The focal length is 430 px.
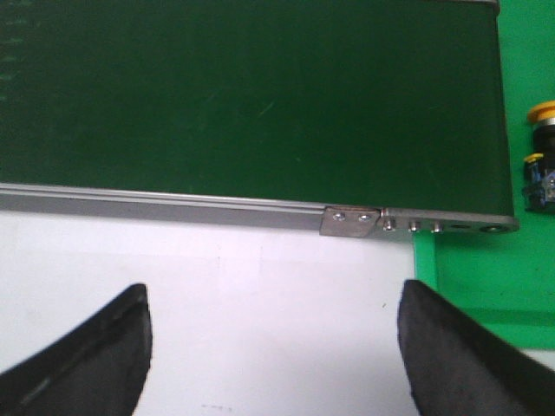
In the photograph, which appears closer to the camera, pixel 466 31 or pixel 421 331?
pixel 421 331

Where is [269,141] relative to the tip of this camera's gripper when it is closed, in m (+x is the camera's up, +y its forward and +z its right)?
(0.067, 0.150, -0.006)

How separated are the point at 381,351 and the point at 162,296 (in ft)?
0.519

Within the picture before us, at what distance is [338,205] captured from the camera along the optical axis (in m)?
0.254

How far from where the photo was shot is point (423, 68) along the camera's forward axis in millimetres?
278

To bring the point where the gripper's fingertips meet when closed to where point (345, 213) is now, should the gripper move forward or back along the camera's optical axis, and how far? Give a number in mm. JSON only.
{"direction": "forward", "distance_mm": 142}

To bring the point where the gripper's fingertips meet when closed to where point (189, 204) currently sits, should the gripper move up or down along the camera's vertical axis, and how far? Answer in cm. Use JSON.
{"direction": "up", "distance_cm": 2.8}

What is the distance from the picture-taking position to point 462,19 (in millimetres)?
288

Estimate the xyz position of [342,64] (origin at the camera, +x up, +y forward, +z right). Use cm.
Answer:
(8.7, 28.1, 4.4)

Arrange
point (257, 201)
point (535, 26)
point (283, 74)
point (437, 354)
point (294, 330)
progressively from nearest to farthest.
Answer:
point (437, 354), point (257, 201), point (283, 74), point (294, 330), point (535, 26)

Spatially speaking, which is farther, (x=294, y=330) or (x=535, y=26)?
(x=535, y=26)

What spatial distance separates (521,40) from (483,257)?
19.3 centimetres

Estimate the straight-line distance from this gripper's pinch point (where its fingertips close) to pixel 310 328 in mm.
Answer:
194

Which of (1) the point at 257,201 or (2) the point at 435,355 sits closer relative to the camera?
(2) the point at 435,355

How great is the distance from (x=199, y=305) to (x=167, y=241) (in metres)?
0.053

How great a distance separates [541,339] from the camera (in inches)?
10.43

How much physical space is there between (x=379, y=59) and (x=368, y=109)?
0.123 ft

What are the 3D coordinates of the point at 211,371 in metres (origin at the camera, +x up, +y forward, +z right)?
(-0.118, 0.293, -0.043)

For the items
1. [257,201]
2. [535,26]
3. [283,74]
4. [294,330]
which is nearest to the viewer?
[257,201]

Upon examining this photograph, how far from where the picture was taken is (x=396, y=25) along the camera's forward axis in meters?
0.288

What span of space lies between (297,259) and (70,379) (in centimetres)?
24.4

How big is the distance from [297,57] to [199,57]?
0.064 m

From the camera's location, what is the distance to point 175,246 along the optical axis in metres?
0.317

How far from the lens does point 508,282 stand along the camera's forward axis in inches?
11.98

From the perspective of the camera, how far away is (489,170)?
0.257 m

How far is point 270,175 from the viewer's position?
0.260 metres

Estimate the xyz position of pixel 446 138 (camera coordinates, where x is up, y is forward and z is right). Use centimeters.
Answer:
(3.7, 26.4, 10.5)
